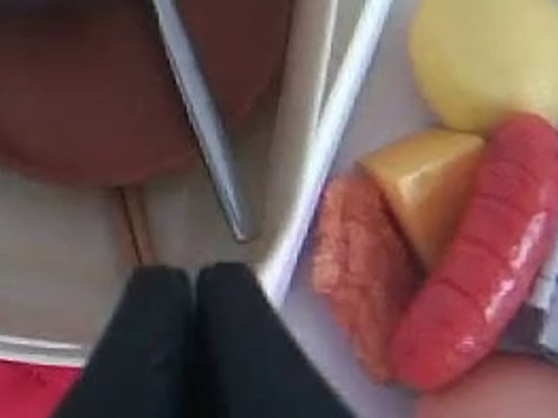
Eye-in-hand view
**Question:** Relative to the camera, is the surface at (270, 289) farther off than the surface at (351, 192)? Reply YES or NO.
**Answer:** NO.

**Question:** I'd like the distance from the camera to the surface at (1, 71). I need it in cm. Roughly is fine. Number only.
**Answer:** 38

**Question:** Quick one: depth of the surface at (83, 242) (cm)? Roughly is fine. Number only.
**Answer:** 40

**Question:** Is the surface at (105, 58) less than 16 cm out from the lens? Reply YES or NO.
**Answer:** NO.

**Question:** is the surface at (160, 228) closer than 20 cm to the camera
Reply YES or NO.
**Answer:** NO.

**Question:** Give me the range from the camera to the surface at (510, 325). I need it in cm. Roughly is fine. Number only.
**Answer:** 36

